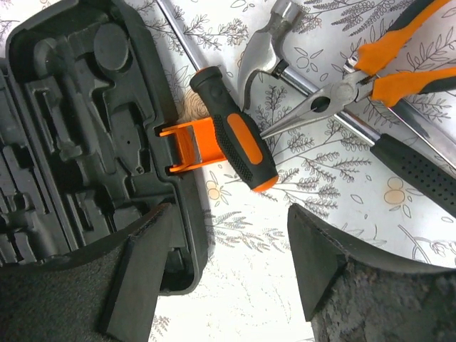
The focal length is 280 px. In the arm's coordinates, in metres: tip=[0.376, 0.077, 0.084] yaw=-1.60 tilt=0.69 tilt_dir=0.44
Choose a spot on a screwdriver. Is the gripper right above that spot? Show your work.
Screwdriver: at (246, 151)
Going straight down, the gripper lands at: (255, 183)
Gap right in the image ≈ -0.007 m
Gap up in the image ≈ 0.022 m
Image right, in the arm's axes = (cos(yaw), sin(yaw)) = (cos(-1.60), sin(-1.60)) = (-0.029, -1.000)
Image up, in the arm's axes = (-sin(yaw), cos(yaw)) = (1.000, -0.029)
Move = gap right × image right + gap up × image up = -0.007 × (-0.029, -1.000) + 0.022 × (1.000, -0.029) = (0.022, 0.006) m
New position = tip + move = (0.376, 0.077) + (0.022, 0.006) = (0.398, 0.083) m
Length of the move = √(0.022² + 0.006²) = 0.023 m
Lined up (within 0.02 m)? 0.023 ≥ 0.02, so no
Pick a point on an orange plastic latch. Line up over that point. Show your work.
Orange plastic latch: at (211, 153)
Going straight down, the gripper lands at: (255, 183)
Gap right in the image ≈ -0.044 m
Gap up in the image ≈ 0.014 m
Image right, in the arm's axes = (cos(yaw), sin(yaw)) = (cos(-1.60), sin(-1.60)) = (-0.029, -1.000)
Image up, in the arm's axes = (-sin(yaw), cos(yaw)) = (1.000, -0.029)
Move = gap right × image right + gap up × image up = -0.044 × (-0.029, -1.000) + 0.014 × (1.000, -0.029) = (0.015, 0.044) m
New position = tip + move = (0.376, 0.077) + (0.015, 0.044) = (0.391, 0.121) m
Length of the move = √(0.015² + 0.044²) = 0.046 m
Lined up before moving (within 0.02 m)? 0.046 ≥ 0.02, so no
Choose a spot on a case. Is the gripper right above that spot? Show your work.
Case: at (87, 105)
Going straight down, the gripper lands at: (255, 183)
Gap right in the image ≈ -0.154 m
Gap up in the image ≈ 0.053 m
Image right, in the arm's axes = (cos(yaw), sin(yaw)) = (cos(-1.60), sin(-1.60)) = (-0.029, -1.000)
Image up, in the arm's axes = (-sin(yaw), cos(yaw)) = (1.000, -0.029)
Move = gap right × image right + gap up × image up = -0.154 × (-0.029, -1.000) + 0.053 × (1.000, -0.029) = (0.057, 0.152) m
New position = tip + move = (0.376, 0.077) + (0.057, 0.152) = (0.433, 0.229) m
Length of the move = √(0.057² + 0.152²) = 0.162 m
Lined up (within 0.02 m)? 0.162 ≥ 0.02, so no
